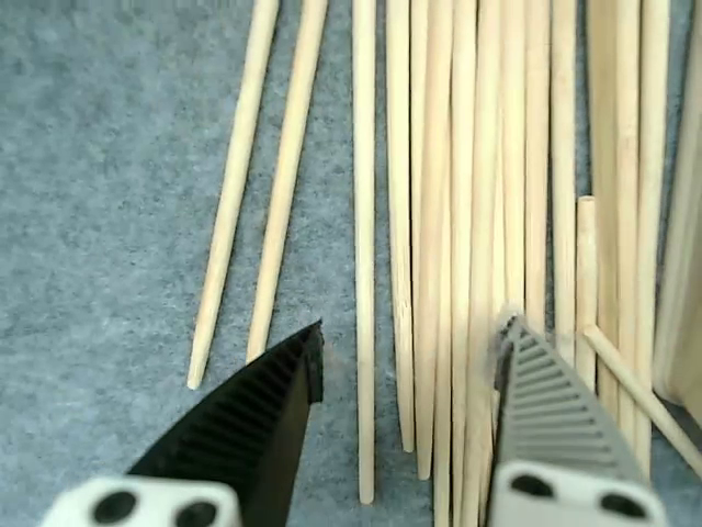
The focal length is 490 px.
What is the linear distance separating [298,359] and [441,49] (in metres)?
0.080

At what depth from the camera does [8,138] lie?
0.130 metres

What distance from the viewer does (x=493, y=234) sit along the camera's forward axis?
13.9 cm

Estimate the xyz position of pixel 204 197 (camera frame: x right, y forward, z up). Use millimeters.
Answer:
(-40, 136, 18)

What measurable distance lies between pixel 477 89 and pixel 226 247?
0.078 metres

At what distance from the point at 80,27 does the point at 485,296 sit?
12.7 centimetres

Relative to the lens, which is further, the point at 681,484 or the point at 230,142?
the point at 681,484

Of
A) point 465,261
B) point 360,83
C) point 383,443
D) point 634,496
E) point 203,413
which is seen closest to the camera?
point 634,496

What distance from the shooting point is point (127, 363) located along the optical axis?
16.2cm

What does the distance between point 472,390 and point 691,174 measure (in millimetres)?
89

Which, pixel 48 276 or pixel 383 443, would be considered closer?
pixel 48 276

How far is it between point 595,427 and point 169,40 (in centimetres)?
12.3

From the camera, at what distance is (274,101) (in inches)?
4.89

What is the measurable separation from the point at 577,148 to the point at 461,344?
0.065 m

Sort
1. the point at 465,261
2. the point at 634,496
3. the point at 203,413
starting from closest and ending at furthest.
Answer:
the point at 634,496
the point at 203,413
the point at 465,261

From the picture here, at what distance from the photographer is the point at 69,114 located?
0.127 metres

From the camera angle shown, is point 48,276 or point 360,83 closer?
point 360,83

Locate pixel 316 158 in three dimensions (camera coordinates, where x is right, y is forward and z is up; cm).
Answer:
(-0.9, 13.1, 2.8)

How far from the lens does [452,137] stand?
127 millimetres

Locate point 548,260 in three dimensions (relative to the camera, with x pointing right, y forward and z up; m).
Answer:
(0.058, 0.145, 0.001)

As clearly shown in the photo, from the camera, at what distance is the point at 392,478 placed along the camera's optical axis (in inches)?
7.22

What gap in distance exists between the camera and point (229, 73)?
122mm

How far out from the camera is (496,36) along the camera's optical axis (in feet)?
0.379
